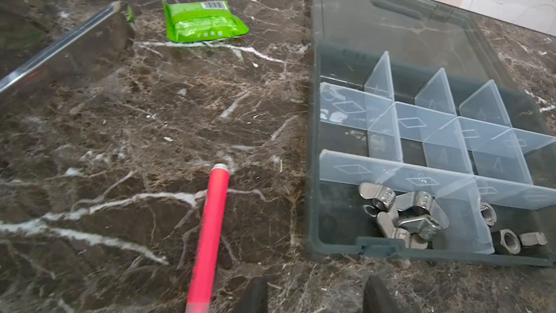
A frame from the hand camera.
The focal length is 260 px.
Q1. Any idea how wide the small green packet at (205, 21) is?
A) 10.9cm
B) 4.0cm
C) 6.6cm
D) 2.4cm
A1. B) 4.0cm

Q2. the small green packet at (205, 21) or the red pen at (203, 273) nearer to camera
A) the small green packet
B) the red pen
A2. B) the red pen

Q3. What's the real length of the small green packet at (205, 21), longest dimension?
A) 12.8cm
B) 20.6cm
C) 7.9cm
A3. C) 7.9cm

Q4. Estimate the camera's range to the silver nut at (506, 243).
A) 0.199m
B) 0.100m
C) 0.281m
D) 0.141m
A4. C) 0.281m

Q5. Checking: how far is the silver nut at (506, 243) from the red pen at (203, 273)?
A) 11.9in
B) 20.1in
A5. A) 11.9in

